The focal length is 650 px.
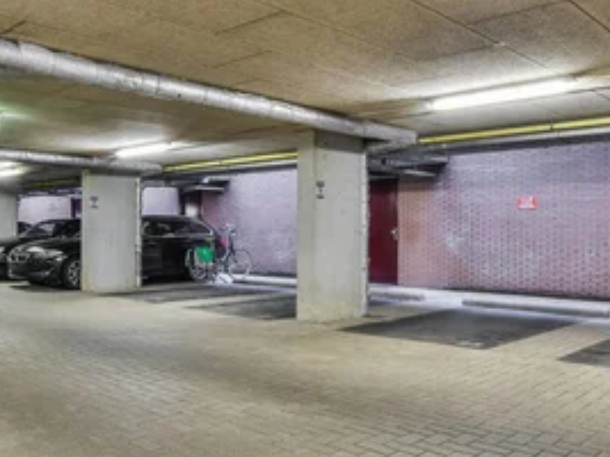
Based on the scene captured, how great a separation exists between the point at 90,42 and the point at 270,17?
1.57m

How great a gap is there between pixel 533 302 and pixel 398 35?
23.9ft

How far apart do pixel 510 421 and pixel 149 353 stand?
3684 millimetres

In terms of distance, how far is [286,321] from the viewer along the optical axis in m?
9.29

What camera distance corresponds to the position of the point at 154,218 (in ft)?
48.7

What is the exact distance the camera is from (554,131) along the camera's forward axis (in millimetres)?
9546

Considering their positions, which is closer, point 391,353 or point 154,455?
point 154,455

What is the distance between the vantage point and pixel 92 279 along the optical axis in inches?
508

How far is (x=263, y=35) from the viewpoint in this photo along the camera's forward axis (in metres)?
5.02

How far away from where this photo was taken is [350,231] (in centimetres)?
988

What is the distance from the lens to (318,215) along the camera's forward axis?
936 cm

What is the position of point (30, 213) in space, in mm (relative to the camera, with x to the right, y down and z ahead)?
(-11580, -641, 26380)

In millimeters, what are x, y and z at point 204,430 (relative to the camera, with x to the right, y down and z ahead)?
(-677, 1324, 4298)

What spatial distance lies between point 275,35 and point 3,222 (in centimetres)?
1549

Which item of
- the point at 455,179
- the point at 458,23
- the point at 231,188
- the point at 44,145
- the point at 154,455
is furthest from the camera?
the point at 231,188

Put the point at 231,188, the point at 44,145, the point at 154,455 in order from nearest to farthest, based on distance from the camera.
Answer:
1. the point at 154,455
2. the point at 44,145
3. the point at 231,188

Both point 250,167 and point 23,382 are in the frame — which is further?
point 250,167

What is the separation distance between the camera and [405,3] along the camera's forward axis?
433 cm

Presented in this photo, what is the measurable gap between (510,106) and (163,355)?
5046mm

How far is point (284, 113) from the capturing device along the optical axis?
7602 mm

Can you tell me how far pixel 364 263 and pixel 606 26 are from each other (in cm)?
564

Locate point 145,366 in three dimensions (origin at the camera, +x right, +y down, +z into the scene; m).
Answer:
(-1.54, 1.31, 6.15)

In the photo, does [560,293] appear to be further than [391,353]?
Yes
